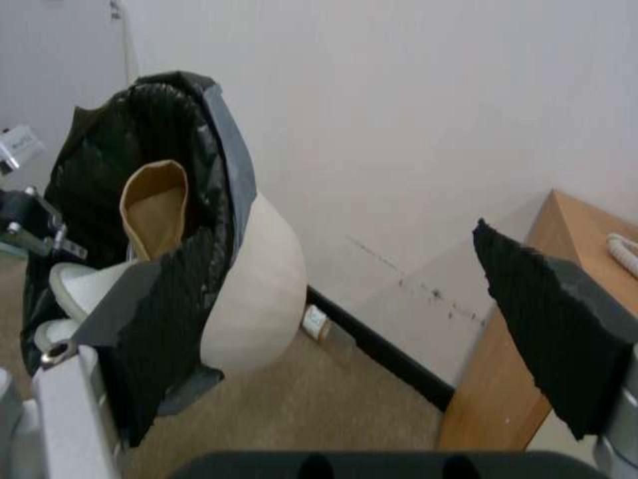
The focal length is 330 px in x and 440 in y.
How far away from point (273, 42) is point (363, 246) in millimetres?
398

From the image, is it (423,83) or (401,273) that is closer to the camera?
(423,83)

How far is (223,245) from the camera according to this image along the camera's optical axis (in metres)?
0.29

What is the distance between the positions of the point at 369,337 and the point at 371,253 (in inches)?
6.74

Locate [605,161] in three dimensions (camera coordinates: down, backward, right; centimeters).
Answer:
(-8.9, -50.3, 44.3)

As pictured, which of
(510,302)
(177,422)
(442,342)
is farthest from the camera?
(442,342)

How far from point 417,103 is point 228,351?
18.89 inches

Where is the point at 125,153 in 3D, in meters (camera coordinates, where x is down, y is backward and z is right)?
(-0.073, -0.367, -0.220)

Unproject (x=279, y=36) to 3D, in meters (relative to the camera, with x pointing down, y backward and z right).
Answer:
(-0.330, -0.709, -0.088)

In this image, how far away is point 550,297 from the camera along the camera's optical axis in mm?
90

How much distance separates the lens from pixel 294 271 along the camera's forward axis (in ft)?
1.28

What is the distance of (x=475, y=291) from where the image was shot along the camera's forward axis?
0.66 m

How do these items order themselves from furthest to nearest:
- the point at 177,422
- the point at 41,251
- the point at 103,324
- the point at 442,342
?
the point at 442,342 → the point at 177,422 → the point at 41,251 → the point at 103,324

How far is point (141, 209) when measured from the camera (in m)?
0.37

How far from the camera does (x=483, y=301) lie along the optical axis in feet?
2.16

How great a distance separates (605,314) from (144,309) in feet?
0.37

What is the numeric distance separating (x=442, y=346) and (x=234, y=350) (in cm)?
54.6

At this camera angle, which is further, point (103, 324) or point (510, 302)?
point (510, 302)

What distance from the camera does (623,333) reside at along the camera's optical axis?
74mm

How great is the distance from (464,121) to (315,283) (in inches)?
18.15

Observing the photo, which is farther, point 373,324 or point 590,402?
point 373,324

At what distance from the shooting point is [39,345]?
0.33m

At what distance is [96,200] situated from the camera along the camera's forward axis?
38.6 centimetres
